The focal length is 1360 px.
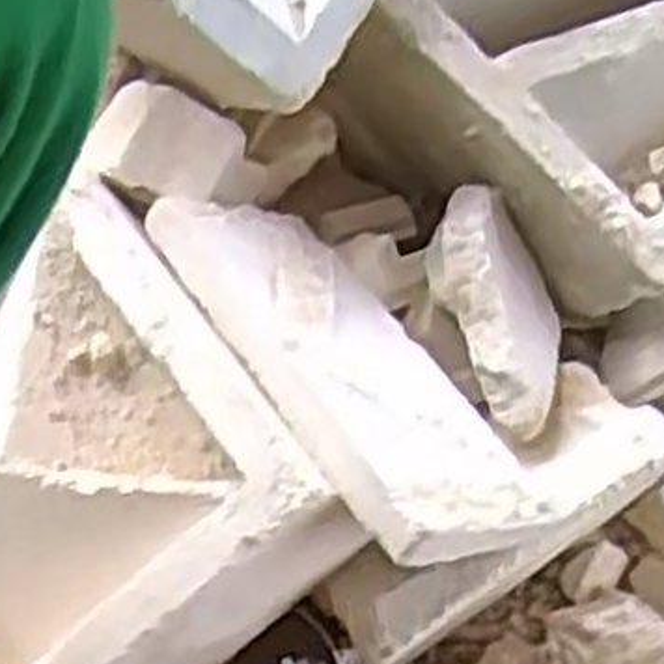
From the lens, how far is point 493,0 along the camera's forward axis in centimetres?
67.8

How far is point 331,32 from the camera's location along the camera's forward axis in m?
0.583

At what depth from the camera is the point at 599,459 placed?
62.3 centimetres

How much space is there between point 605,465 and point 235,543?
191 mm

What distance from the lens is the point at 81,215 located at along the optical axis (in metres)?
0.566

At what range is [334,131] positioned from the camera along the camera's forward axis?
0.678 meters

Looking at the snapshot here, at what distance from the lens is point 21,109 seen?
0.249 metres

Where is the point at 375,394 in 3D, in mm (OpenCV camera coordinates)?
(18, 26, 570)

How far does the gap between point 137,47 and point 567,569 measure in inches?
12.80

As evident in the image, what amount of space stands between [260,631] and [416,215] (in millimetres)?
229

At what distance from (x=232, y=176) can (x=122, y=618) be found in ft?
0.736

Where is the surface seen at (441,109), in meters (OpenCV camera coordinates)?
(0.050, -0.103, 0.634)

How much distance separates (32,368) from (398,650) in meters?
0.191

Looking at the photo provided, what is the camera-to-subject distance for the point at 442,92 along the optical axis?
627 millimetres

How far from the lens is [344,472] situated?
20.71 inches

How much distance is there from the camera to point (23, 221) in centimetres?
27.9

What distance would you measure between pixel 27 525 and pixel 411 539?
15.6cm

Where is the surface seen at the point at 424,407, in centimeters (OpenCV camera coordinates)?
(3.8, 3.2, 58.2)
